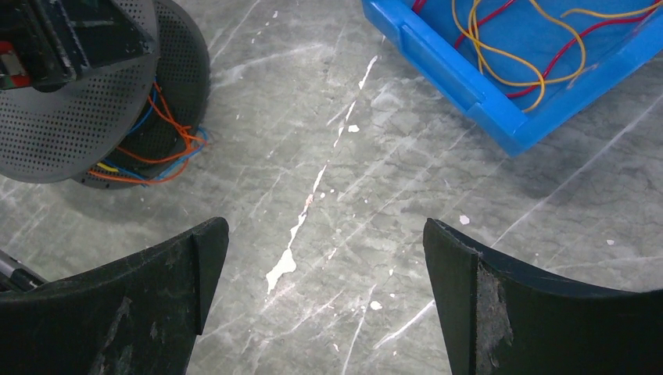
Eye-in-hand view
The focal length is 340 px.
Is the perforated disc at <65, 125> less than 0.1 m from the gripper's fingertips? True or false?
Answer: False
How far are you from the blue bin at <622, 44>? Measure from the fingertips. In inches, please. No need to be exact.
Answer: 6
